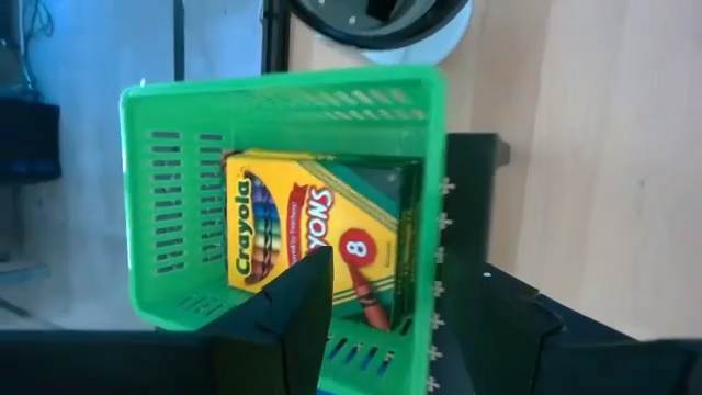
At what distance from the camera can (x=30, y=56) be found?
2.106m

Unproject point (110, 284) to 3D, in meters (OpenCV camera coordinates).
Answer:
(-1.367, 0.469, 1.971)

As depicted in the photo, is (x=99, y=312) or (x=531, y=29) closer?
(x=531, y=29)

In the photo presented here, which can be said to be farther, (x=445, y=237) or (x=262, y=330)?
(x=445, y=237)

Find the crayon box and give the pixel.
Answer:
(313,225)

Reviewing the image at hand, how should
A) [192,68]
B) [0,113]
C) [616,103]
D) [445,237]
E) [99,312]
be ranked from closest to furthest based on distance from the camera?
[445,237] → [616,103] → [192,68] → [0,113] → [99,312]

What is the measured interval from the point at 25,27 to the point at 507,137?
2.914 m

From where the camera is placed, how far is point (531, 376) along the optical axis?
0.062m

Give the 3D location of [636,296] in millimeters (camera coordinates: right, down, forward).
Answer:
(204, 69, 254)

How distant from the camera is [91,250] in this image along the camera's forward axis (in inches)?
79.80

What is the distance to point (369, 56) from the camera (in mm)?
322

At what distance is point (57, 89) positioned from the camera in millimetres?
2020

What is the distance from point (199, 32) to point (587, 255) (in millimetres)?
1675

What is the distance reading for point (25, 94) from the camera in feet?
6.700

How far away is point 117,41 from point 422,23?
2094mm

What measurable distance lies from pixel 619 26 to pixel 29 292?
3.326 meters

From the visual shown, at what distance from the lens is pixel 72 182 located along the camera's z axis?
2.050 metres

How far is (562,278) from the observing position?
0.274m
